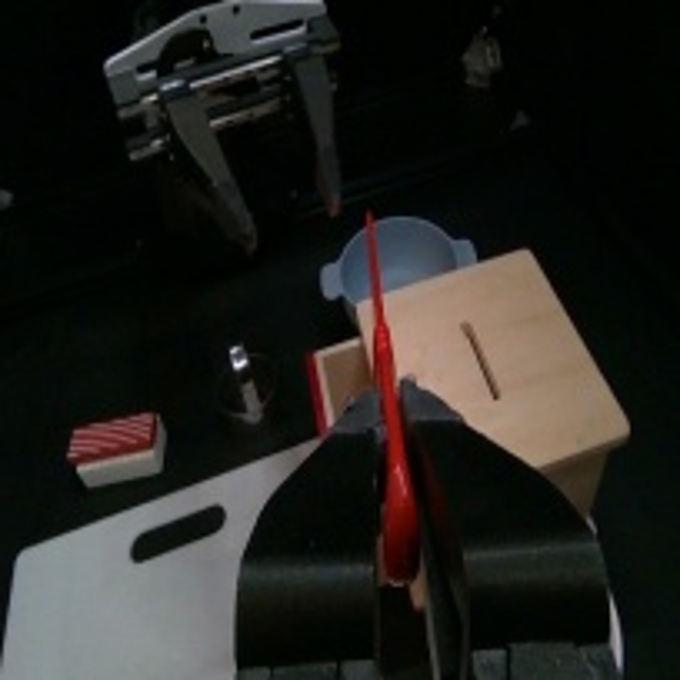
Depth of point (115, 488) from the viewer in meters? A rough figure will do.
0.47 metres
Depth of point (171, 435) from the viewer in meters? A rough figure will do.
0.50 metres
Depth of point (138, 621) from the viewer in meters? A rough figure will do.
0.40 metres
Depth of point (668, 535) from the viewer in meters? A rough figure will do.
0.38 metres
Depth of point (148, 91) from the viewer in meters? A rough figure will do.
0.27 metres
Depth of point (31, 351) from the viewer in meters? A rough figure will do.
0.59 metres
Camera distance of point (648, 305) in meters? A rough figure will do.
0.51 metres
